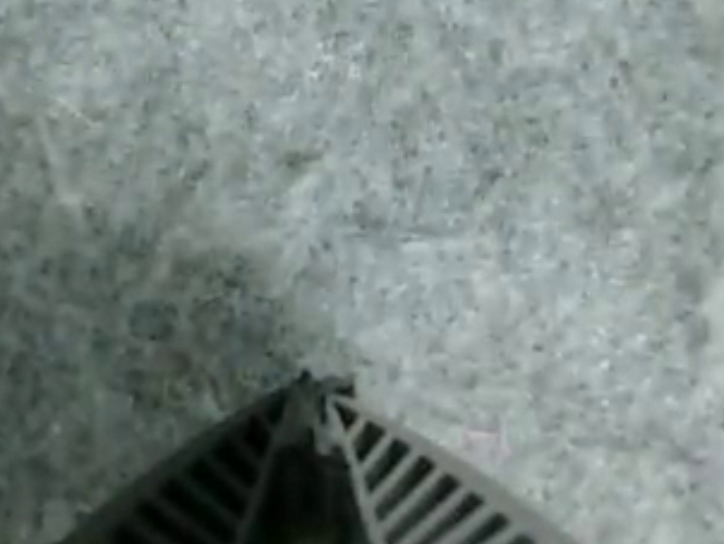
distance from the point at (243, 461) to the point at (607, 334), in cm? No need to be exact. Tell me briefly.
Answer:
The point at (607, 334) lies at a distance from the point at (243, 461) of about 5 centimeters.
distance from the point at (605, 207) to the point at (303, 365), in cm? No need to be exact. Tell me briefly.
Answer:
The point at (303, 365) lies at a distance from the point at (605, 207) of about 4 centimeters.
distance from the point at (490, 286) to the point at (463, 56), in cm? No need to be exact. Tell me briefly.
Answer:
The point at (463, 56) lies at a distance from the point at (490, 286) of about 3 centimeters.
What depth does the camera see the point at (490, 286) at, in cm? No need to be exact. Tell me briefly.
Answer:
In camera coordinates, the point at (490, 286) has a depth of 13 centimeters.
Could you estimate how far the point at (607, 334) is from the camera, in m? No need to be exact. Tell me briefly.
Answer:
The point at (607, 334) sits 0.13 meters from the camera.
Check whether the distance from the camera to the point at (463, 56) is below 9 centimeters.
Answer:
no
